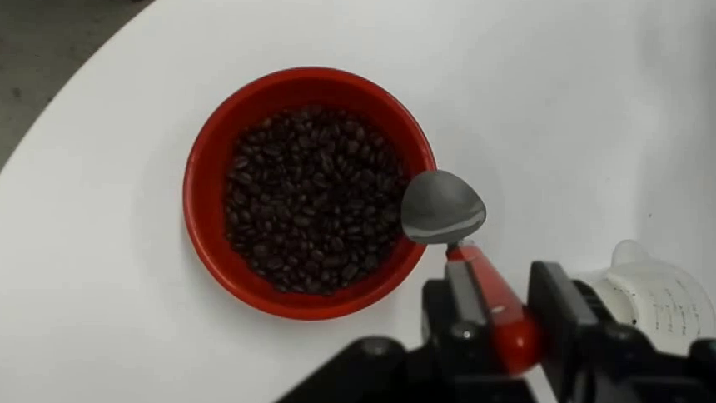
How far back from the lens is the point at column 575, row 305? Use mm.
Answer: 139 mm
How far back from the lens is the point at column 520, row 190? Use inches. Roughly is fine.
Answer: 17 in
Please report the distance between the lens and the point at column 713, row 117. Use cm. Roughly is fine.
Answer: 44 cm
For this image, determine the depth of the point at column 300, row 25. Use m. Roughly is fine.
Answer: 0.47 m
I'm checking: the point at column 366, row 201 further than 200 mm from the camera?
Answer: yep
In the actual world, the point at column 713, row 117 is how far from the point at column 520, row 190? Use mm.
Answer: 153 mm
